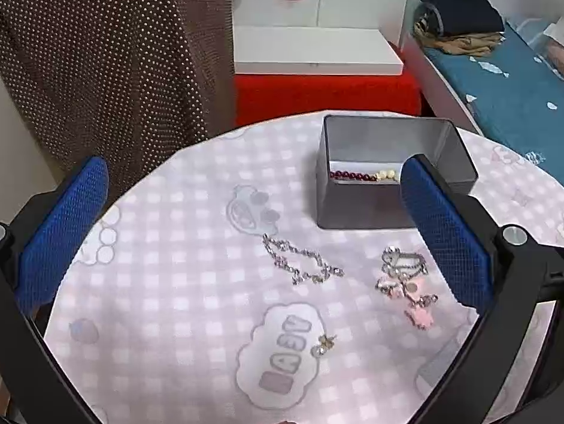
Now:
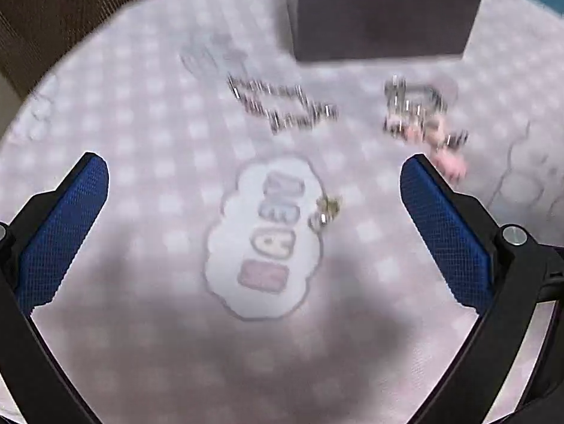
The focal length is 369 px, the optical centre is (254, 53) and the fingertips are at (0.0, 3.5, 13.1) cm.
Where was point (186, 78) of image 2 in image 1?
[230, 230]
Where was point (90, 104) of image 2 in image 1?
[150, 240]
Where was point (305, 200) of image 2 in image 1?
[310, 335]
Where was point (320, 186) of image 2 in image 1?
[322, 327]
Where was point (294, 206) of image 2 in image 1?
[303, 339]
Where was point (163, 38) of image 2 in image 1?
[211, 189]
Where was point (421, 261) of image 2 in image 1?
[385, 382]
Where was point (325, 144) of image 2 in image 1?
[330, 296]
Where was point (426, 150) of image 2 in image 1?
[405, 304]
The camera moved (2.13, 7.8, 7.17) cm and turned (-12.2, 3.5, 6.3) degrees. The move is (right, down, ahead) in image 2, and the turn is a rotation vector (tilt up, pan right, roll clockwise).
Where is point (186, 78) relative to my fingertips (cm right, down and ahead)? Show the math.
Match in image 1: (230, 230)
Lens distortion: too large to triangulate
Depth by eye ~ 26.2 cm
Right of the camera = (x - centre x) * depth / focal length = (186 - 254) * 26.2 / 369 = -4.8 cm
Down from the camera = (y - centre y) * depth / focal length = (78 - 53) * 26.2 / 369 = 1.8 cm
Offset = (right, down, depth) - fingertips = (-4.8, 1.8, 26.2) - (0.0, 3.5, 13.1) = (-4.8, -1.7, 13.1) cm
Between the fingers? no
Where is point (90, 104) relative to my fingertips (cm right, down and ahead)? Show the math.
Match in image 1: (150, 240)
Lens distortion: noticeable, but triangulation still works here
With the camera's turn undone = (150, 240) rotated by (12.2, -3.5, -6.3) degrees = (151, 162)
Parallax in x = 151 - 90 = 61 px
Pixels from centre = 151 - 254 = -103 px
Depth = (focal length * move right - pixels from centre * move ahead) / parallax = (369 * 2.13 - (-103) * 7.17) / 61 = (785.97 - (-738.51)) / 61 = 1524.48 / 61 = 25.0 cm
Right of the camera ~ -12.0 cm
Down from the camera ~ 3.7 cm
Offset = (right, down, depth) - fingertips = (-12.0, 3.7, 25.0) - (0.0, 3.5, 13.1) = (-12.0, 0.2, 11.9) cm
Between the fingers? no
